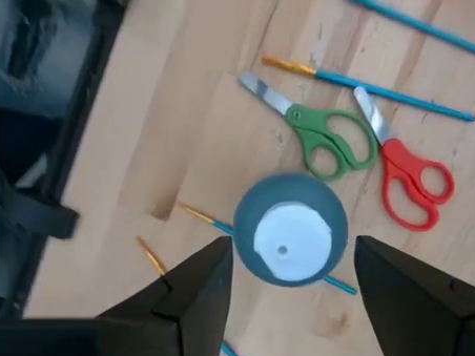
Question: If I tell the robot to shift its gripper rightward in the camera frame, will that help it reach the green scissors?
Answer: yes

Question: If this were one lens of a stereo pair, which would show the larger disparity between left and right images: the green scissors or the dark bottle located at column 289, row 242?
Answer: the dark bottle

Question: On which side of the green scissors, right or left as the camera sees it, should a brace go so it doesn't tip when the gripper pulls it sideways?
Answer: left

